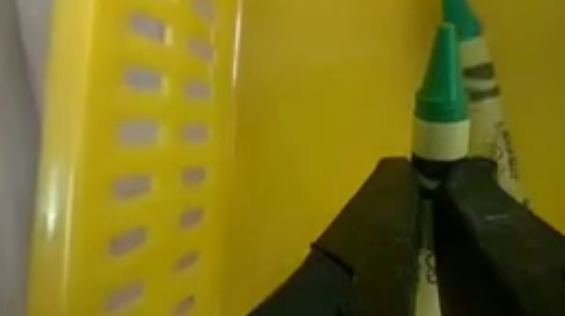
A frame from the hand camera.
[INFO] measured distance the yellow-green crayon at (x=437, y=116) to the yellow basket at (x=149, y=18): 4 centimetres
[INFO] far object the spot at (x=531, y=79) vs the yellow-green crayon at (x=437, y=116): The spot at (x=531, y=79)
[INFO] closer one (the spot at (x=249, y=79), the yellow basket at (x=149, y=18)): The yellow basket at (x=149, y=18)
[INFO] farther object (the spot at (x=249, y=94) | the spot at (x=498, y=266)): The spot at (x=249, y=94)
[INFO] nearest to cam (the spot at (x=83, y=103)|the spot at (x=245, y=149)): The spot at (x=83, y=103)
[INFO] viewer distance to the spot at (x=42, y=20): 13 centimetres
